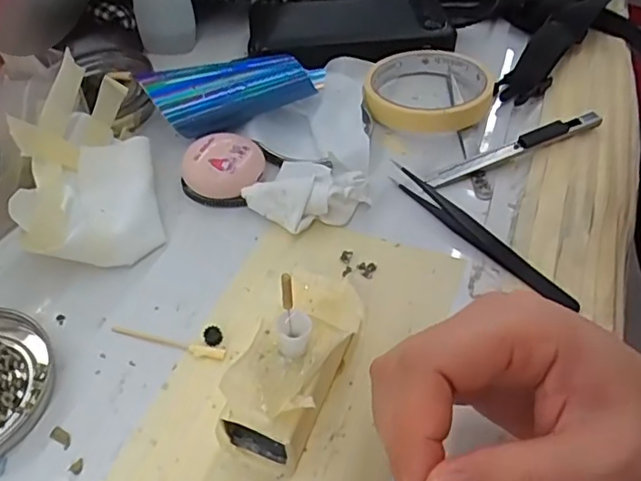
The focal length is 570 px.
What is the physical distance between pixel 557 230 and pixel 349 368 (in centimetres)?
14.7

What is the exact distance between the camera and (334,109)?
38.8cm

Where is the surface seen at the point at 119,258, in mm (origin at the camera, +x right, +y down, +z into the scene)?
(-107, 9, 305)

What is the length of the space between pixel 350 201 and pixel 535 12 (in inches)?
10.71

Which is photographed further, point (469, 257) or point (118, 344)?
point (469, 257)

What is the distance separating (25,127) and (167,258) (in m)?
0.100

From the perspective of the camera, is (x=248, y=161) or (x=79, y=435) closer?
(x=79, y=435)

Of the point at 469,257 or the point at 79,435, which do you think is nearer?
the point at 79,435

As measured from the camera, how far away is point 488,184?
0.355 m

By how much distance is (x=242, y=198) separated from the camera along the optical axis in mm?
335

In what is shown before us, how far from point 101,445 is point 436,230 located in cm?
20.6

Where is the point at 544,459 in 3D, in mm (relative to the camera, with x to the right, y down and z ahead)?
(64, 63, 164)

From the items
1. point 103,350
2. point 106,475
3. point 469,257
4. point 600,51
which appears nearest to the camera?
point 106,475

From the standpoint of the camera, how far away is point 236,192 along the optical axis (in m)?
0.334

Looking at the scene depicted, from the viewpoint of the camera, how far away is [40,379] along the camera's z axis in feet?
0.866

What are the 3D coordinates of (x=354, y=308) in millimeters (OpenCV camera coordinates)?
(15, 30, 252)

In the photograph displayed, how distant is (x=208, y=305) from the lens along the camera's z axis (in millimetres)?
294

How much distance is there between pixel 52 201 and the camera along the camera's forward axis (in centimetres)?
28.9

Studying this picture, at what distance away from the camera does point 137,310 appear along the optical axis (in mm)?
292

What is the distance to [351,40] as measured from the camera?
42.6 cm

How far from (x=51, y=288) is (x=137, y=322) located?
57 millimetres

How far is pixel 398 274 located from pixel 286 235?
0.066 m

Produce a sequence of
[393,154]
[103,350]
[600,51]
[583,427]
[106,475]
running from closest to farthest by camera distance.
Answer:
[583,427], [106,475], [103,350], [393,154], [600,51]
